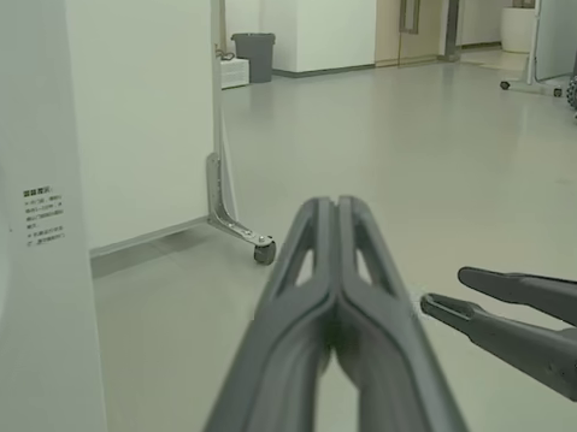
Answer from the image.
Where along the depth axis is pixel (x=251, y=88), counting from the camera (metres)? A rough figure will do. 3.6 meters
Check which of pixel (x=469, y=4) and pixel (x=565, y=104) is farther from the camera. Pixel (x=469, y=4)
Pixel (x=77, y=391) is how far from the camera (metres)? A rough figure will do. 0.5 meters
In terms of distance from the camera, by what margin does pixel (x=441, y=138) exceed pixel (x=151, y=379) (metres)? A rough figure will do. 1.4 meters
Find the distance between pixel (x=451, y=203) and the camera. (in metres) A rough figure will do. 1.8 meters
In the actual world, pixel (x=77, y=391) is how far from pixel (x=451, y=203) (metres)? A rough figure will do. 1.4 meters
